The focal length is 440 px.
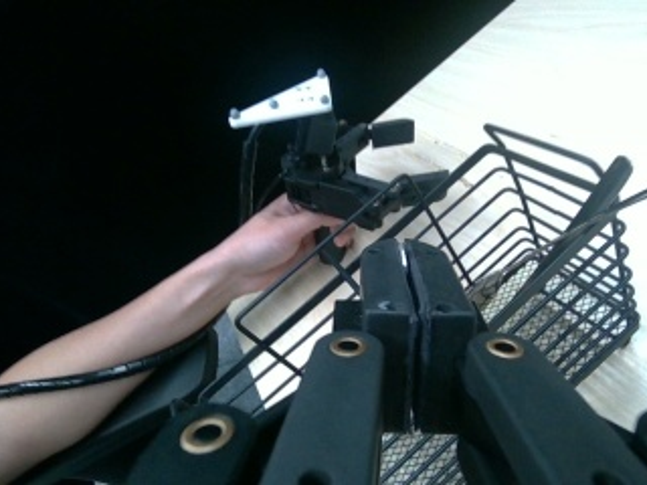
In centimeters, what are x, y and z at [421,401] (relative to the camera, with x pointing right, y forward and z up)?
(1.8, 8.0, -2.9)

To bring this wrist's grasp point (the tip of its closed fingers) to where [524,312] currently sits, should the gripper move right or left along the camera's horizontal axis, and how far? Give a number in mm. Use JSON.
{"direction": "right", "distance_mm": 117}

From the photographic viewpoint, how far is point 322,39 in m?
1.050

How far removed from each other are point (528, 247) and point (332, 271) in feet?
0.588

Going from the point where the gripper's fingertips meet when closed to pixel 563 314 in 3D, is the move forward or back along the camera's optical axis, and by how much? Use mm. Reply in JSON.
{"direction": "forward", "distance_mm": 152}

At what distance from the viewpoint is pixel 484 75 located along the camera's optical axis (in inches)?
19.14

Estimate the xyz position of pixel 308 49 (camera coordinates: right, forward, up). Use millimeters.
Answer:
(-34, 1052, 461)

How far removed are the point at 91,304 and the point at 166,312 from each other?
0.989 m

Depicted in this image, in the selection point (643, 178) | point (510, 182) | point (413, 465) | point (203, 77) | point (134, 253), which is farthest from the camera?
point (134, 253)

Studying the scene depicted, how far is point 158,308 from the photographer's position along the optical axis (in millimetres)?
379

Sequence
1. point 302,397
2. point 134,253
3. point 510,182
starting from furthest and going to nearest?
1. point 134,253
2. point 510,182
3. point 302,397

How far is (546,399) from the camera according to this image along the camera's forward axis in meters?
0.057

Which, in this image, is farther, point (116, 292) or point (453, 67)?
point (116, 292)

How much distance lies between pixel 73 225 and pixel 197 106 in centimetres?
40.8

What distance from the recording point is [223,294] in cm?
38.8

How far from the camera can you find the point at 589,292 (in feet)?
0.805

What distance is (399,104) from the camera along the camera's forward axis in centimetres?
54.4

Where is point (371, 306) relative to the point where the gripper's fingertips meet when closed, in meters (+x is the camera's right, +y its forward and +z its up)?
(-0.008, -0.031, -0.003)

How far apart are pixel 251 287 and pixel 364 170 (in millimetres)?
194

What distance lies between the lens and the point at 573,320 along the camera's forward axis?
0.865 ft

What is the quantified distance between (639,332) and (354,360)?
256 mm

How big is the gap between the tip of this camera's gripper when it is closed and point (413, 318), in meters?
0.033

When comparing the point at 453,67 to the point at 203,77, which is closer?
the point at 453,67

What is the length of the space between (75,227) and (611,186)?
1.158m

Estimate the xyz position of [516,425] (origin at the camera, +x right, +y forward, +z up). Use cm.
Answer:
(2.4, 5.3, -2.3)

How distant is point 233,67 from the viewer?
1012 mm

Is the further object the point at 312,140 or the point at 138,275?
the point at 138,275
